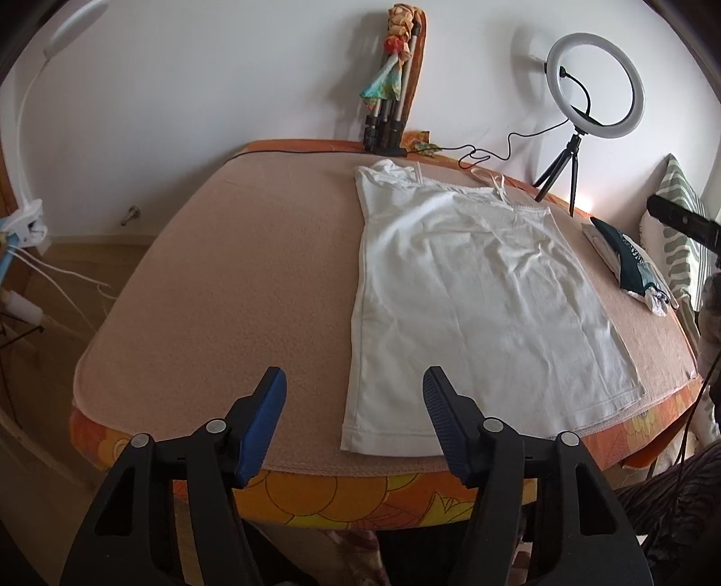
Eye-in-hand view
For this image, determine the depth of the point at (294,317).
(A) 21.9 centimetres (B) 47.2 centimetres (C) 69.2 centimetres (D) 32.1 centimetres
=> A
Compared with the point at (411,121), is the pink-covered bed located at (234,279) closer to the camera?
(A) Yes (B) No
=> A
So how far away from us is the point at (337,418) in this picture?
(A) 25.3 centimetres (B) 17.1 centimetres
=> B
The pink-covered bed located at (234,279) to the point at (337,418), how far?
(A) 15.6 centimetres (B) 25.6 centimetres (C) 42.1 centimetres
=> A
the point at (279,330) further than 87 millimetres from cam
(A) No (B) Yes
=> B
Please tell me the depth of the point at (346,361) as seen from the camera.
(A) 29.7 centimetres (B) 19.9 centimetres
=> B
